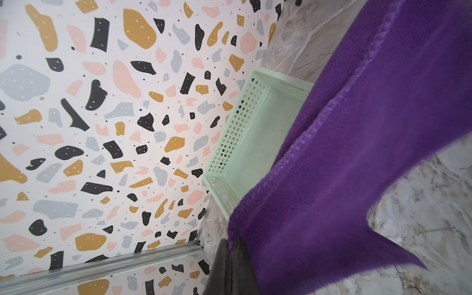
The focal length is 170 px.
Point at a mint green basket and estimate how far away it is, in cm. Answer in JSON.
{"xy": [274, 94], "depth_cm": 45.9}
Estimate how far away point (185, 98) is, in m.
0.443
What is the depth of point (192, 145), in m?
0.504
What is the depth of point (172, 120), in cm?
44.6
